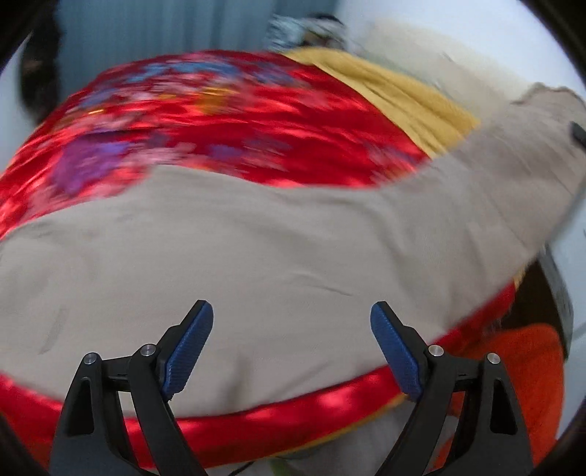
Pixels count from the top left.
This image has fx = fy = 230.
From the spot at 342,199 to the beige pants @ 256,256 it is 5.5 in.
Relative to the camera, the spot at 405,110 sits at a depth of 25.9 in.
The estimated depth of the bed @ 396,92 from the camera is 27.4 in.
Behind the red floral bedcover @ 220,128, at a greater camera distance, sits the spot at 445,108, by 8.3 in.
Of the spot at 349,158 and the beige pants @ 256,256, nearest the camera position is the beige pants @ 256,256.
